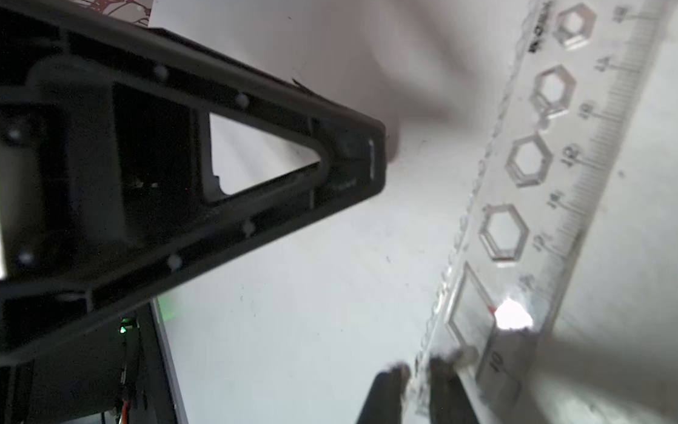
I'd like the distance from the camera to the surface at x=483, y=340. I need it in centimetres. 10.3
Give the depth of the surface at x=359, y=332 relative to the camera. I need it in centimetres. 13.9
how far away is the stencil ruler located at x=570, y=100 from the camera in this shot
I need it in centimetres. 8.1
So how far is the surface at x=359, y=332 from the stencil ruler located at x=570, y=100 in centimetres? 9.3
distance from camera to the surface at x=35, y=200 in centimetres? 8.2
